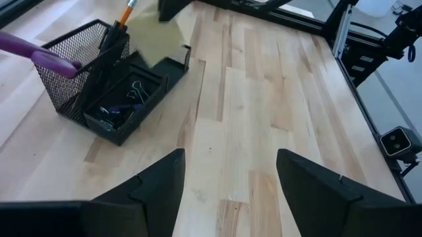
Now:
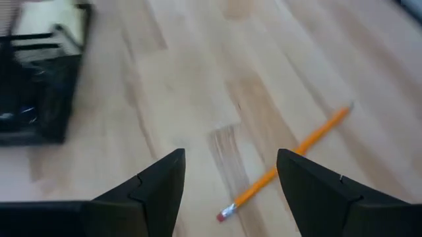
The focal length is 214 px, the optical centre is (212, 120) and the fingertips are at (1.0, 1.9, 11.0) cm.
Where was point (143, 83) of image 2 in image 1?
[194, 137]
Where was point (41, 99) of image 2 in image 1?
[129, 110]
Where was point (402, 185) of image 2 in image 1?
out of view
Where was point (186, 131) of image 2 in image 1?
[207, 189]
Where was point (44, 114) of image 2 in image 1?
[124, 122]
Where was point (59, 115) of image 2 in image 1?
[130, 126]
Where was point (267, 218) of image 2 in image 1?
out of view
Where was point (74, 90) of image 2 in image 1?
[147, 116]
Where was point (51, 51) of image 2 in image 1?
[152, 85]
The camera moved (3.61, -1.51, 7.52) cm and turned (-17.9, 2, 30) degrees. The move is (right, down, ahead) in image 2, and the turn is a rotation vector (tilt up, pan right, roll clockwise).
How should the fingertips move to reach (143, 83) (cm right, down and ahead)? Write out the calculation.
Same point in image 1: (194, 137)
Lens distortion: small
With the camera's turn undone = (194, 137) rotated by (17.9, -2, -30) degrees = (180, 81)
Parallax in x = 180 − 143 = 37 px
Pixels from centre = 180 − 212 = -32 px
Depth = (focal length × move right − pixels from centre × move ahead) / parallax = (214 × 3.61 − (-32) × 7.52) / 37 = (772.54 − (-240.64)) / 37 = 1013.18 / 37 = 27.4 cm
Right of the camera = (x − centre x) × depth / focal length = (143 − 212) × 27.4 / 214 = -8.8 cm
Down from the camera = (y − centre y) × depth / focal length = (83 − 120) × 27.4 / 214 = -4.7 cm
Offset = (right, down, depth) − fingertips = (-8.8, -4.7, 27.4) − (1.0, 1.9, 11.0) = (-9.8, -6.6, 16.4) cm
Is that point where the fingertips would close? no
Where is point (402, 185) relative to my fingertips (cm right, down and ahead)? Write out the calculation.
Same point in image 1: out of view, so can't triangulate
Depth by eye ≈ 21.4 cm
Right of the camera ≈ 19.2 cm
Down from the camera ≈ 6.6 cm
Offset = (right, down, depth) − fingertips = (19.2, 6.6, 21.4) − (1.0, 1.9, 11.0) = (18.2, 4.7, 10.4) cm
Is that point where the fingertips would close? no
